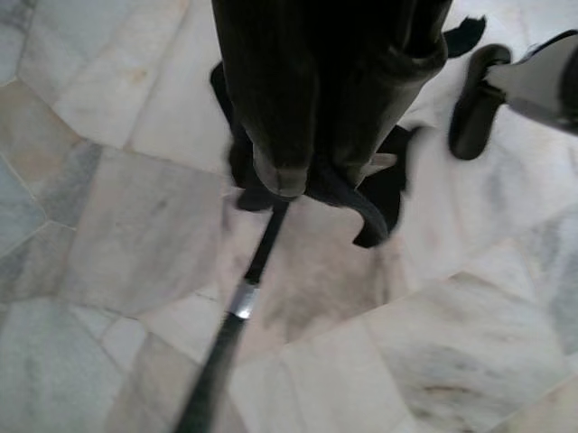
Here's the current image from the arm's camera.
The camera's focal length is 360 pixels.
40 cm: is the point at [330, 401] farther than that from the camera?
Answer:
Yes
What's the z-distance of the point at [423, 222] from the camera?
Answer:
The distance from the camera to the point at [423, 222] is 62.4 cm.
Which one is closer up, the point at [543, 105] or the point at [430, 89]?
Answer:
Weighing the point at [543, 105] against the point at [430, 89] for camera distance, the nearer is the point at [543, 105].
At what distance from the camera does the point at [470, 234] appear?
Answer:
The point at [470, 234] appears at a camera distance of 62.5 cm.
What distance separates the point at [193, 200] from the camera?
Answer:
Looking through the camera, the point at [193, 200] is about 62.8 cm away.
What distance separates the point at [454, 336] from the camera?
Answer:
The range from the camera to the point at [454, 336] is 64.8 cm.
